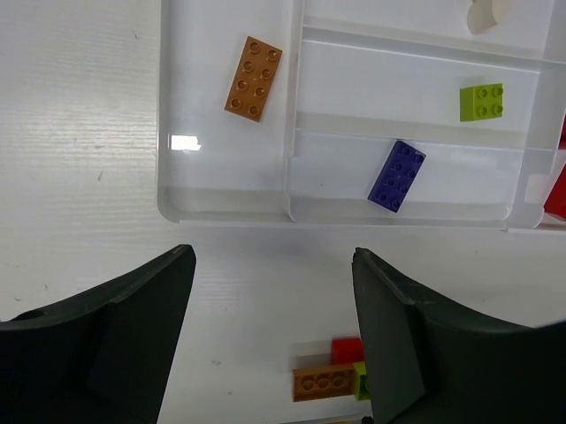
1. If the photo were rotated 180 degrees, which side of the orange-brown lego at [258, 64] would the blue-purple lego at [392, 185] be on, left or right?
left
2. Would you be wrong to say the blue-purple lego at [392, 185] is in neither the centre nor the left of the picture?
no
3. If you spun the picture half a turn, which of the orange-brown lego at [258, 64] or the blue-purple lego at [392, 185] would sit higher in the frame?
the blue-purple lego
